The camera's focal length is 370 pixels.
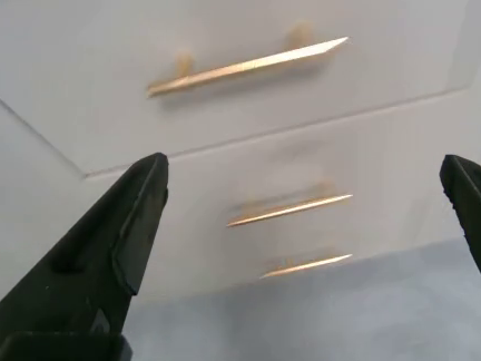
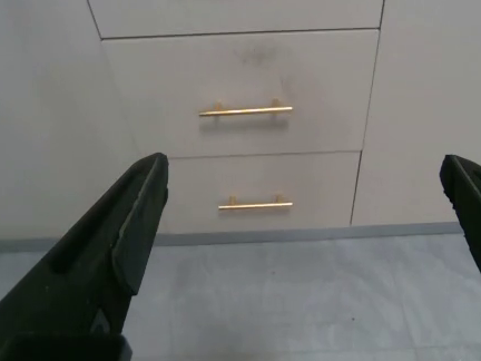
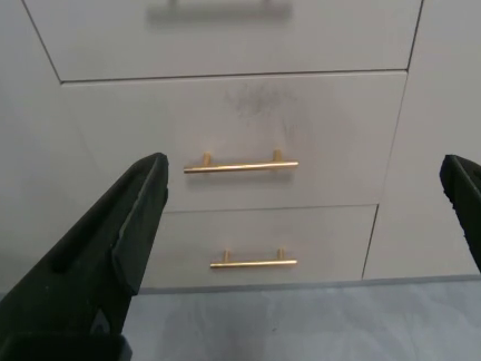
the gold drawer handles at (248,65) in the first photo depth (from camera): 28.7cm
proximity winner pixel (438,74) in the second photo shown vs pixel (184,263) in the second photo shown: pixel (438,74) in the second photo shown
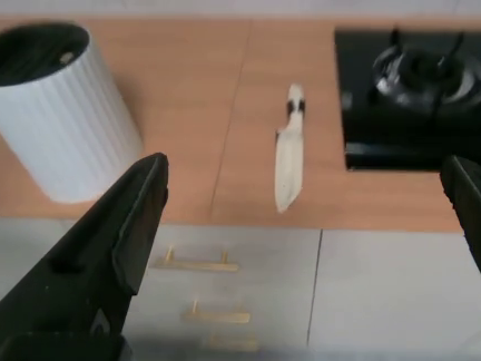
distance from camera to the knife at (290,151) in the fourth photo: 55.4cm
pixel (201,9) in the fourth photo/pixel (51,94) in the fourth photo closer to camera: pixel (51,94) in the fourth photo
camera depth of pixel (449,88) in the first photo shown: 33.7cm
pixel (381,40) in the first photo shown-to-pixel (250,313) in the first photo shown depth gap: 57.0cm
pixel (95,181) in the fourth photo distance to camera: 52.3cm
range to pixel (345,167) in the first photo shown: 42.6cm
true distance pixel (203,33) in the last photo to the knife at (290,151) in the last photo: 42.9cm
